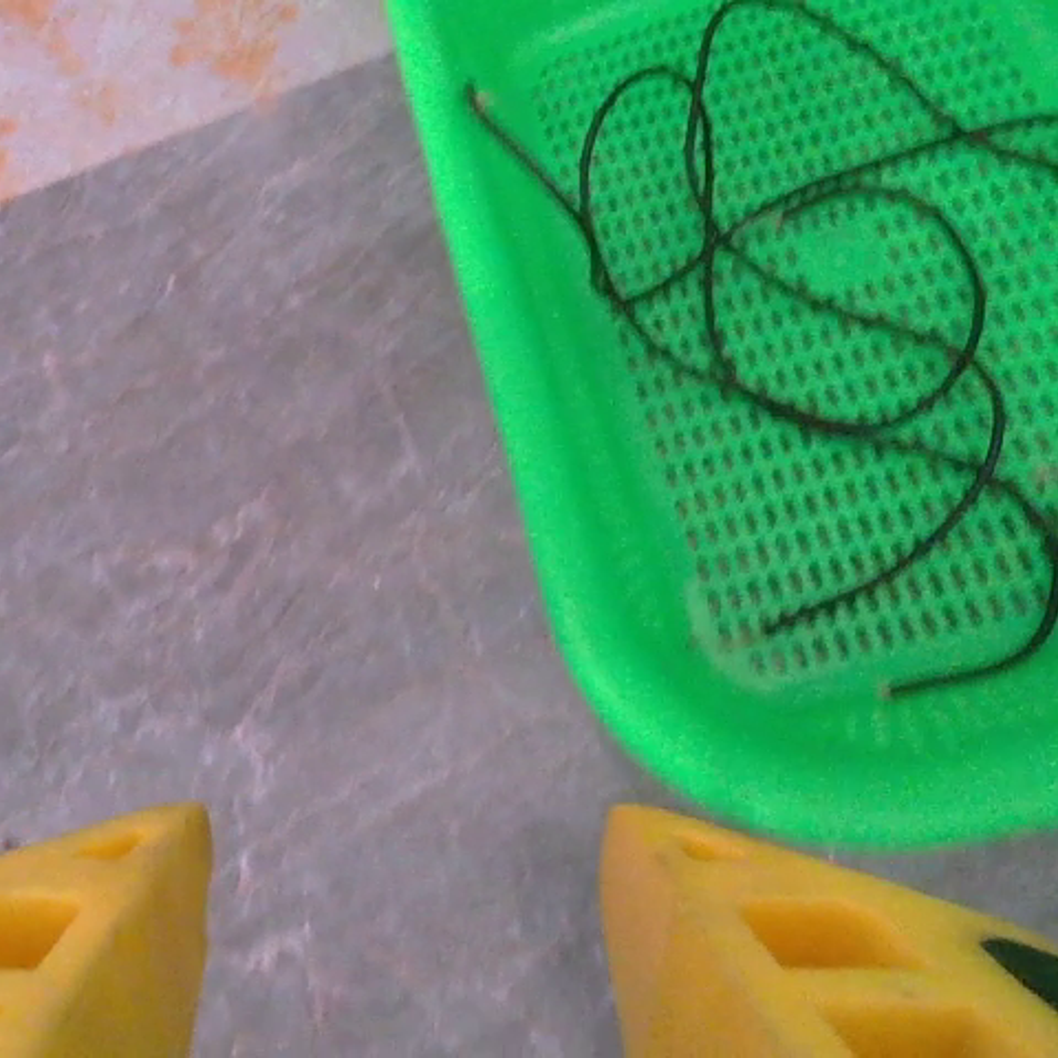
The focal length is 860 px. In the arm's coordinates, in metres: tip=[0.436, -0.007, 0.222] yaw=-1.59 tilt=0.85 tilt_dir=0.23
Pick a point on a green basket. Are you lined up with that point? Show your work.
Green basket: pixel (514, 435)
Going straight down, the gripper lands at: (576, 847)
Offset right in the image ≈ 0.000 m
Offset up in the image ≈ 0.098 m
Image right, in the arm's axes = (cos(yaw), sin(yaw)) = (cos(-1.59), sin(-1.59)) = (-0.019, -1.000)
Image up, in the arm's axes = (-sin(yaw), cos(yaw)) = (1.000, -0.019)
Move = offset right * image right + offset up * image up = 0.000 * (-0.019, -1.000) + 0.098 * (1.000, -0.019) = (0.098, -0.002) m
Goal = tip + move = (0.436, -0.007) + (0.098, -0.002) = (0.534, -0.009) m
Distance to move = sqrt(0.098^2 + (-0.002)^2) = 0.098 m
Lined up (within 0.02 m)? 0.098 >= 0.02, so no
